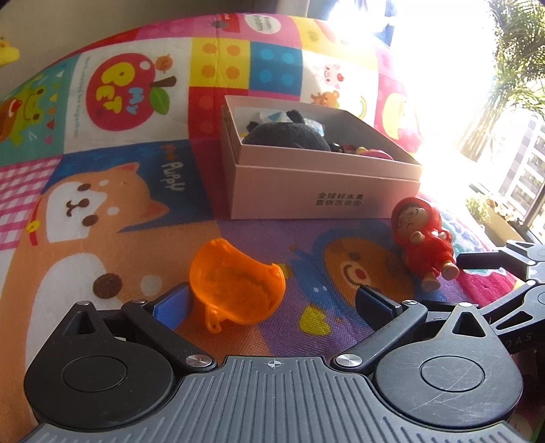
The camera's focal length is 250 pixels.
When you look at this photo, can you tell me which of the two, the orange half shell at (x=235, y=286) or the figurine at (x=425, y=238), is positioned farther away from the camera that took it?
The figurine.
